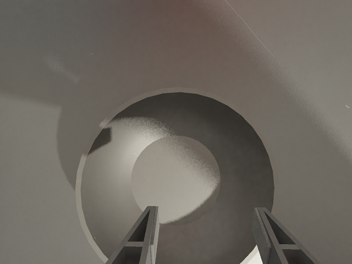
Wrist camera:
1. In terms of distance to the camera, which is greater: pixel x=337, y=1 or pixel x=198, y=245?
The more distant is pixel x=337, y=1.
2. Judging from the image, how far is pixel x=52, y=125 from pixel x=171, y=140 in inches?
Around 3.4 in, point to point.
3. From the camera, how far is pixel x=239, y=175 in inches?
I'd estimate 7.0 in.
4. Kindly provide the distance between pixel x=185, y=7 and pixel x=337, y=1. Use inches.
roughly 4.7 in
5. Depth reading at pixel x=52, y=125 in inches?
Maybe 7.2 in.
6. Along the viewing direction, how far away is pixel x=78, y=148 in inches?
7.3 in.
